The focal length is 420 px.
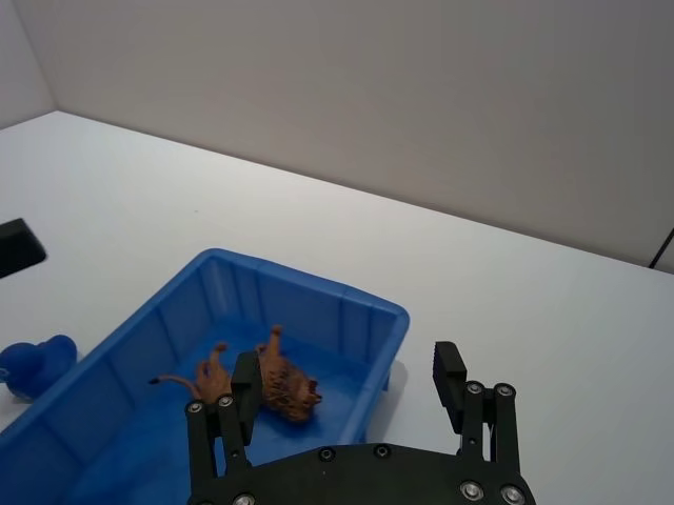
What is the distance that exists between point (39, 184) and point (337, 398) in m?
0.53

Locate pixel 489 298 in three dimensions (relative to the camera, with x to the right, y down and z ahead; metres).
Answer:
(0.150, 0.044, 0.403)

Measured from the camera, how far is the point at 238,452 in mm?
129

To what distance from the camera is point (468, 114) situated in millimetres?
442

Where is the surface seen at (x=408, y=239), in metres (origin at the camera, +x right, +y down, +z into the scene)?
(0.083, -0.016, 0.476)

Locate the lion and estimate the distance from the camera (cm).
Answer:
[279,385], 28.8 cm

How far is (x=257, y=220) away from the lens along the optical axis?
50.4 centimetres

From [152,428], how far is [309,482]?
9.39 inches

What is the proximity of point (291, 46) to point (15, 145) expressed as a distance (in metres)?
0.49

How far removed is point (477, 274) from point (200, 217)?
0.33 meters

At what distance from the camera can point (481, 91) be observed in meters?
0.42

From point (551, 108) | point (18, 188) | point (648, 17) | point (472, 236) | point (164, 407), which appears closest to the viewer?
point (164, 407)

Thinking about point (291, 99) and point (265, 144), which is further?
point (265, 144)

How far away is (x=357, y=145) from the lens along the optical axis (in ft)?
1.73

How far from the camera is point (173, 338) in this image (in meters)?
0.32

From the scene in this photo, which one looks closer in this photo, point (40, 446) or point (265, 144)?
point (40, 446)

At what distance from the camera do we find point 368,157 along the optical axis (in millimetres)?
531

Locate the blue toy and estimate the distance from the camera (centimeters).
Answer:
(32, 362), 30.3 centimeters

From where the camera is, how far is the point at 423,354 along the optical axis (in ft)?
1.16
